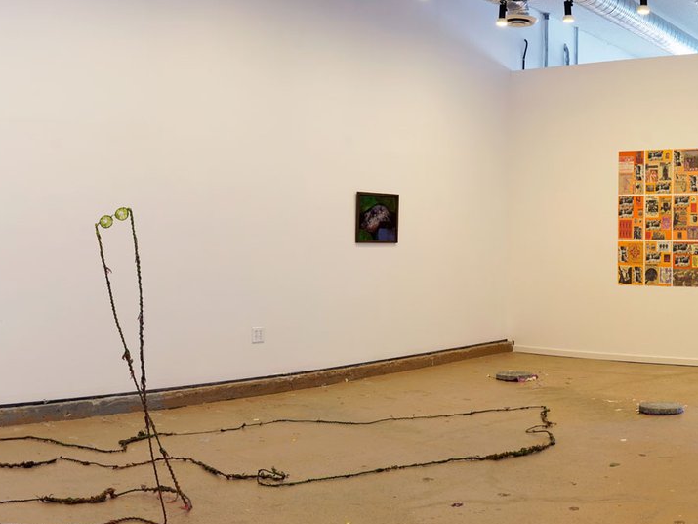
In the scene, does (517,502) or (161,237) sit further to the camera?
(161,237)

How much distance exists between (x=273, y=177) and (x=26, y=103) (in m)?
1.93

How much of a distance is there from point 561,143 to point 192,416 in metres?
4.81

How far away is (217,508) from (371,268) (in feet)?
12.6

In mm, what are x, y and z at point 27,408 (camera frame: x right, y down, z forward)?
(-2049, 931, 5568)

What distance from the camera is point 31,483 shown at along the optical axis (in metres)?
4.30

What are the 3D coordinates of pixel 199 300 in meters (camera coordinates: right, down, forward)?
(-1.09, 0.28, 6.36)

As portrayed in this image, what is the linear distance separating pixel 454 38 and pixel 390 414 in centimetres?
401

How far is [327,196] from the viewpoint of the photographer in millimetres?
7174

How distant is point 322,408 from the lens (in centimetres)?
621

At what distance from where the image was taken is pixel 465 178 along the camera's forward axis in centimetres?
852

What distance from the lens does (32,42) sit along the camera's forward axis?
5587mm

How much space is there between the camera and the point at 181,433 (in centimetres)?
537

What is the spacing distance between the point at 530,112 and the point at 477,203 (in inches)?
44.1

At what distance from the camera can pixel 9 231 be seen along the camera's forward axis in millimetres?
5535

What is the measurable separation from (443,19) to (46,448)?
17.5 feet

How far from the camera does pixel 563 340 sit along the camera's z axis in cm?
872

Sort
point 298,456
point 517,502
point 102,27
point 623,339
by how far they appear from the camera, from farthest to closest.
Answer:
point 623,339, point 102,27, point 298,456, point 517,502

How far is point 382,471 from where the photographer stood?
179 inches

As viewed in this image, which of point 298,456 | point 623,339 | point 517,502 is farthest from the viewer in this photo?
point 623,339

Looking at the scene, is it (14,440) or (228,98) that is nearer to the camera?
(14,440)

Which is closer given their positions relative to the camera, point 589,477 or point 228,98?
point 589,477

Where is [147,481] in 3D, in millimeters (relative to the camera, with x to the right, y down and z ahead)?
(-998, 1088, 4325)
